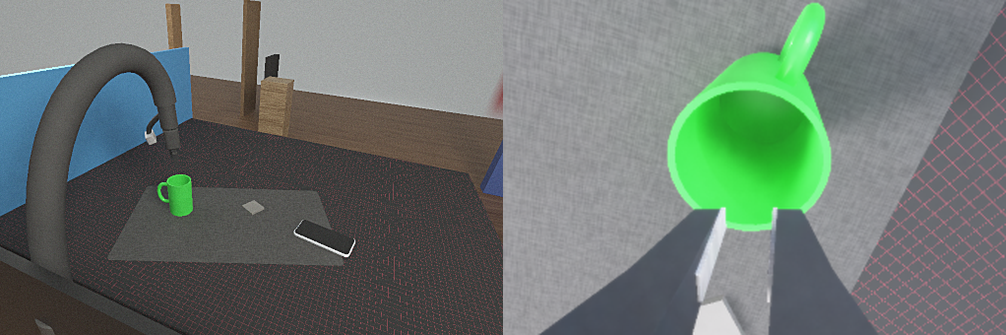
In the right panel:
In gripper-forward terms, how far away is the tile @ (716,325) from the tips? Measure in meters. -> 0.16 m
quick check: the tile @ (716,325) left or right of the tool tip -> Left
